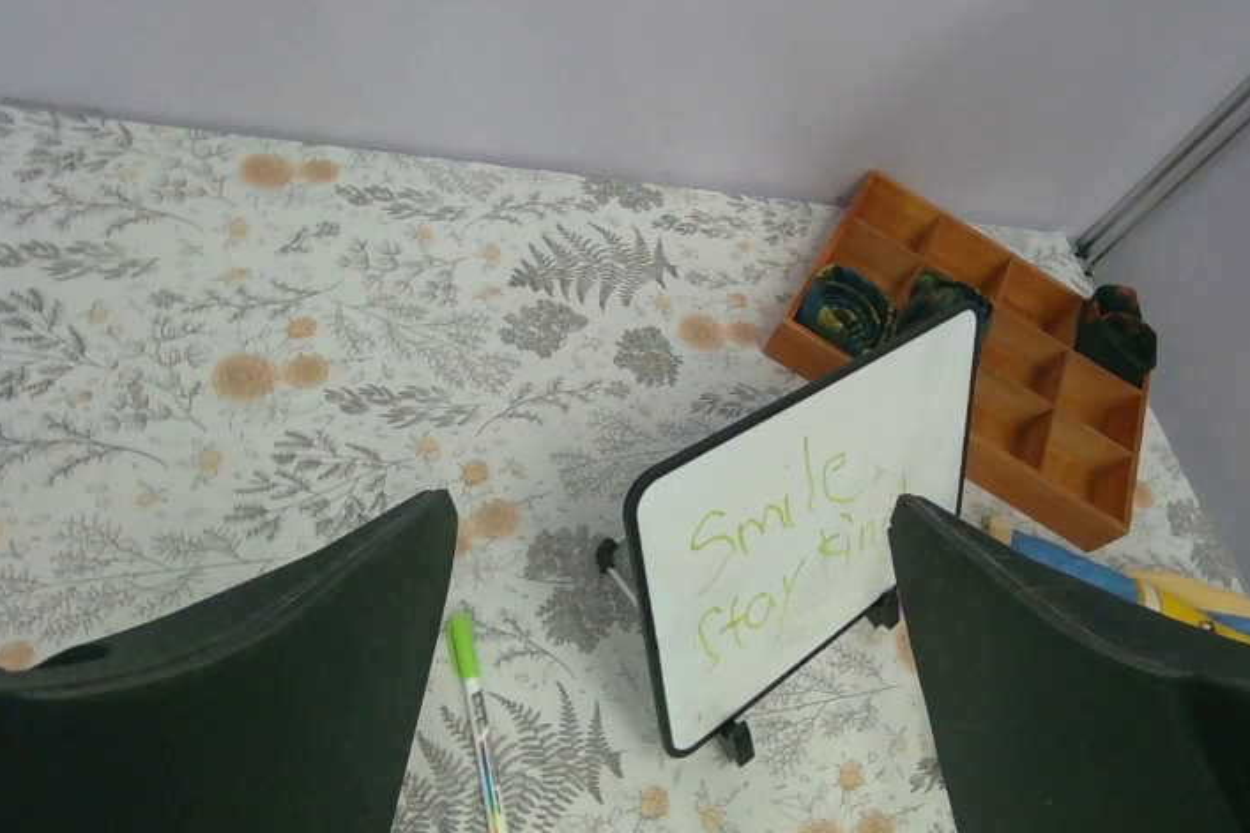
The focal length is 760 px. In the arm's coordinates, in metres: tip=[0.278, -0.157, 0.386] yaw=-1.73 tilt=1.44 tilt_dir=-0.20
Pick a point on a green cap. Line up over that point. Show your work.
Green cap: at (462, 646)
Where the gripper would land: (502, 769)
Offset right in the image: about -0.034 m
Offset up in the image: about 0.069 m
Image right, in the arm's axes = (cos(yaw), sin(yaw)) = (cos(-1.73), sin(-1.73)) = (-0.159, -0.987)
Image up, in the arm's axes = (-sin(yaw), cos(yaw)) = (0.987, -0.159)
Move = offset right * image right + offset up * image up = -0.034 * (-0.159, -0.987) + 0.069 * (0.987, -0.159) = (0.074, 0.023) m
Goal = tip + move = (0.278, -0.157) + (0.074, 0.023) = (0.352, -0.134) m
Distance to move = sqrt(0.074^2 + 0.023^2) = 0.077 m
Lined up to begin with (within 0.02 m)? 0.077 >= 0.02, so no
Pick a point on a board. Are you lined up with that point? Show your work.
Board: at (759, 513)
Where the gripper would land: (502, 769)
Offset right in the image: about 0.114 m
Offset up in the image: about 0.119 m
Image right, in the arm's axes = (cos(yaw), sin(yaw)) = (cos(-1.73), sin(-1.73)) = (-0.159, -0.987)
Image up, in the arm's axes = (-sin(yaw), cos(yaw)) = (0.987, -0.159)
Move = offset right * image right + offset up * image up = 0.114 * (-0.159, -0.987) + 0.119 * (0.987, -0.159) = (0.099, -0.131) m
Goal = tip + move = (0.278, -0.157) + (0.099, -0.131) = (0.377, -0.288) m
Distance to move = sqrt(0.099^2 + (-0.131)^2) = 0.164 m
Lined up (within 0.02 m)? 0.164 >= 0.02, so no
